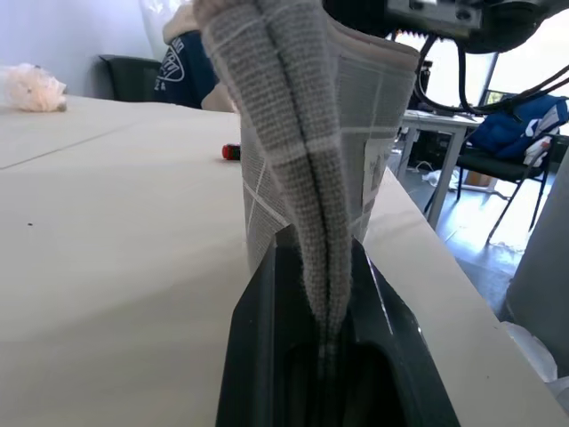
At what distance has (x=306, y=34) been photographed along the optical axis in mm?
61

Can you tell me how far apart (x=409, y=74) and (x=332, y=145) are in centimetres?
9.2

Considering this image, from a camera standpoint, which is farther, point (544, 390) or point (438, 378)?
point (544, 390)

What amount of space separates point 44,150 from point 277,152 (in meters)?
0.435

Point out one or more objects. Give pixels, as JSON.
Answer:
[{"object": "fabric", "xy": [302, 133]}]

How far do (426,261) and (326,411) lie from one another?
0.219 m

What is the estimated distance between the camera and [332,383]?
63 millimetres

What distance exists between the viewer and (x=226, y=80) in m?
0.063

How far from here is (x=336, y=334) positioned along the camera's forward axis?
6.2 centimetres

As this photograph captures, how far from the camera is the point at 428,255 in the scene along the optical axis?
0.877 feet

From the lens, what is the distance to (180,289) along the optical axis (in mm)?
190

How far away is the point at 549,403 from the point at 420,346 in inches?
5.76

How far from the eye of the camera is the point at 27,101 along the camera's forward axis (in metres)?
0.599

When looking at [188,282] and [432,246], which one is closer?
[188,282]

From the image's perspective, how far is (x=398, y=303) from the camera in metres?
0.064

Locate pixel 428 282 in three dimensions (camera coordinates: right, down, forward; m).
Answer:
(0.096, 0.045, 0.234)

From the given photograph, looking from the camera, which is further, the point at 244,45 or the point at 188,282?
the point at 188,282

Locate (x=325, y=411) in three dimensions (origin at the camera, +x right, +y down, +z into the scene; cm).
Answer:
(0.8, 3.6, 6.4)
